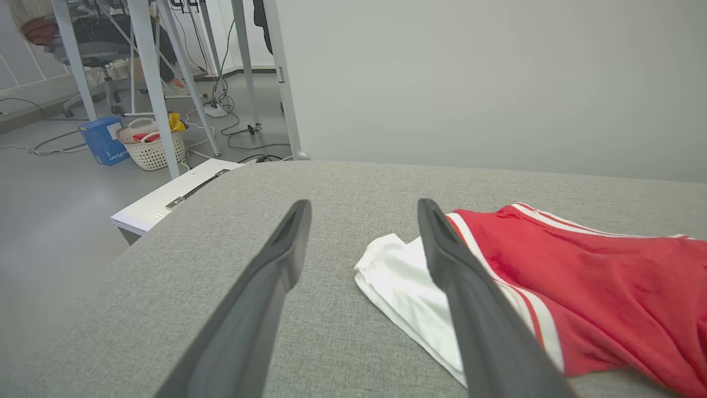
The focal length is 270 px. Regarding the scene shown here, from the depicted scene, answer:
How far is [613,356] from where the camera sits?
0.506 ft

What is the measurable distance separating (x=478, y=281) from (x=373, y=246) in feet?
0.547

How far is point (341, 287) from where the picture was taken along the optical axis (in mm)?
222

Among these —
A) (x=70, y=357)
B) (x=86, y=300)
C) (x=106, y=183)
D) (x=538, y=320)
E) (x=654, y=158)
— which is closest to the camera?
(x=538, y=320)

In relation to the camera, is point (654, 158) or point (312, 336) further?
point (654, 158)

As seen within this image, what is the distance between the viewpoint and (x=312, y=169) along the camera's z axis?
0.410 meters

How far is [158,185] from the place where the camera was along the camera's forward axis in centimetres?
108.4

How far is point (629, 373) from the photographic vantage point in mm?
154

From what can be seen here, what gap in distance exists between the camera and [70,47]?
1.087 meters

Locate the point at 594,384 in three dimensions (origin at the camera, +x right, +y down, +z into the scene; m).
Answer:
(0.146, 0.117, 0.152)

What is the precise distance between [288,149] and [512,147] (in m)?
1.012

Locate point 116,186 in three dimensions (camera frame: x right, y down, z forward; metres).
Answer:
(-0.988, -0.018, 1.095)

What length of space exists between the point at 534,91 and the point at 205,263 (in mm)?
598

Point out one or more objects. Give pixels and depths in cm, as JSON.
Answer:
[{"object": "basket", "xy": [152, 147], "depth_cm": 112.9}, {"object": "blue box", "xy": [103, 140], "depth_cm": 119.1}]

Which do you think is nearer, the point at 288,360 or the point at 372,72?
the point at 288,360

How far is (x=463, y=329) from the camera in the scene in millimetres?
65

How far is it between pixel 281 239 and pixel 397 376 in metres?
0.140

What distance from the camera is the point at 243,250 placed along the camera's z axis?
0.268m
